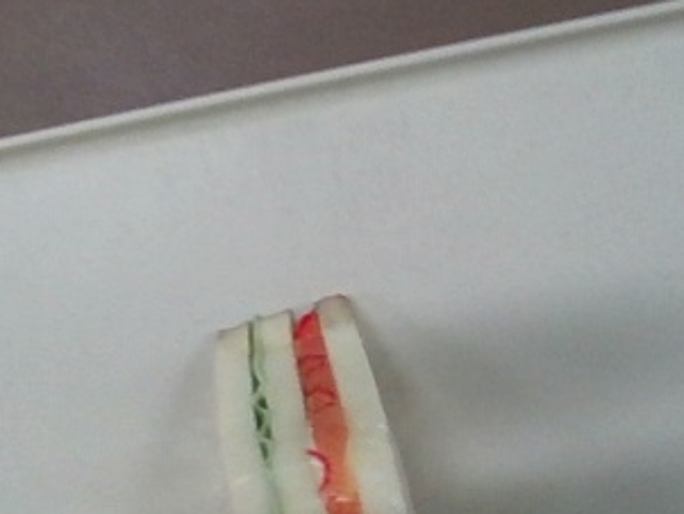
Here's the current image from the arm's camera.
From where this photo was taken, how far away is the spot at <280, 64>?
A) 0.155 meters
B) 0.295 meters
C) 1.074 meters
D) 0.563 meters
B

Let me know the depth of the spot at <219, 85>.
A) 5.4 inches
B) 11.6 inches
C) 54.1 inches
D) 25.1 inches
B

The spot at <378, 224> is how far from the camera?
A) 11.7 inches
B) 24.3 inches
A

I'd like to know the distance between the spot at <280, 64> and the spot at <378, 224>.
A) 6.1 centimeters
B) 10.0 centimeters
A

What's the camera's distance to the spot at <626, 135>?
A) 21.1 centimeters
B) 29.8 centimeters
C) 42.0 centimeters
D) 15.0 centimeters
B

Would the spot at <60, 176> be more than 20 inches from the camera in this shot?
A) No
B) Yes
A

